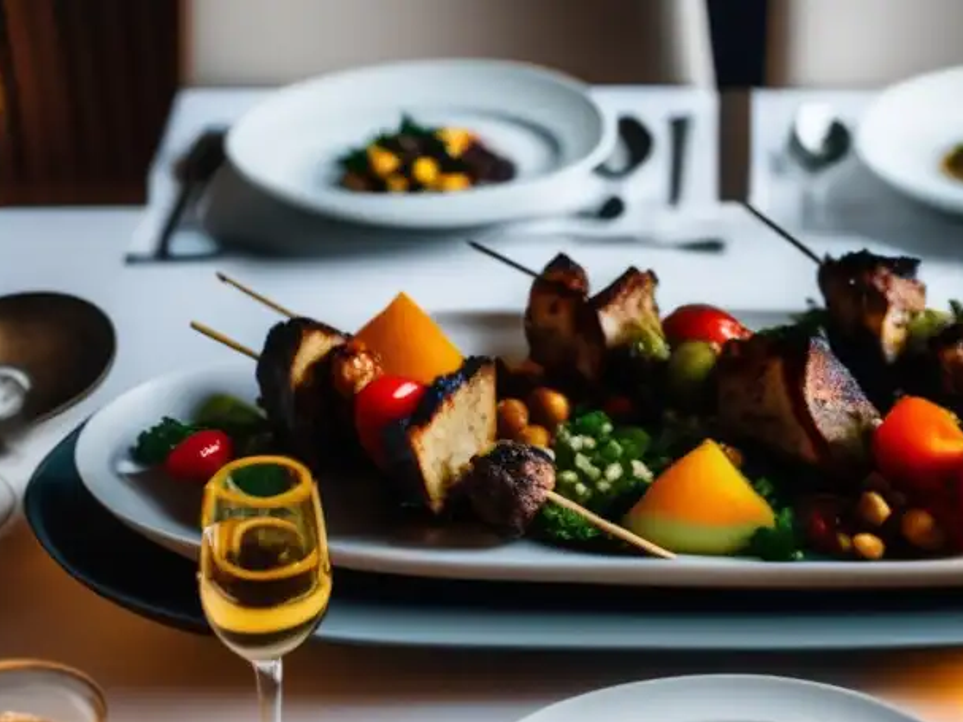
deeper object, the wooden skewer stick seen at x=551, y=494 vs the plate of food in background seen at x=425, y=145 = plate of food in background
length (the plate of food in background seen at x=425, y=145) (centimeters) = 21.8
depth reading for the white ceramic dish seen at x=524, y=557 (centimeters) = 117.8
